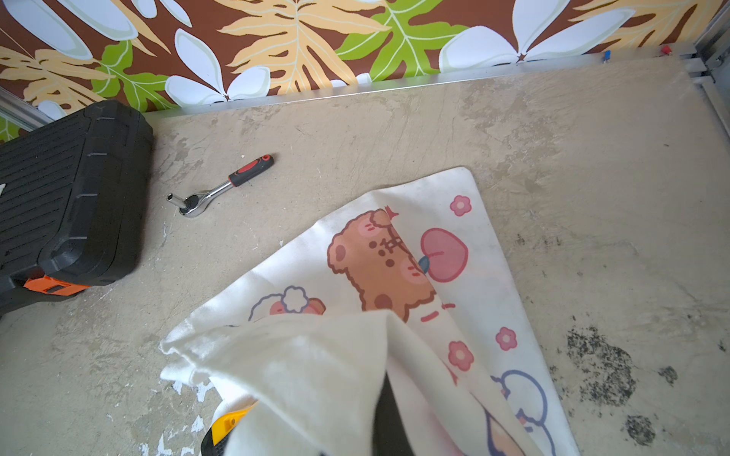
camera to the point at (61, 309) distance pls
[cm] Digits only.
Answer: 36.5
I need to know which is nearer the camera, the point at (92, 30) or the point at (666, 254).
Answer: point at (666, 254)
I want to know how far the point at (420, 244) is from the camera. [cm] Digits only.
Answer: 29.1
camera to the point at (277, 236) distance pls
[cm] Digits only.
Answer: 33.4
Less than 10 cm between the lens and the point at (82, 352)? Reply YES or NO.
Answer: NO
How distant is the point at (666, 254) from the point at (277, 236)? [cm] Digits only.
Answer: 40.7
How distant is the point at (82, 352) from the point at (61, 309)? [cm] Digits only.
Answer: 8.4
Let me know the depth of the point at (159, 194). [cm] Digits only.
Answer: 41.0
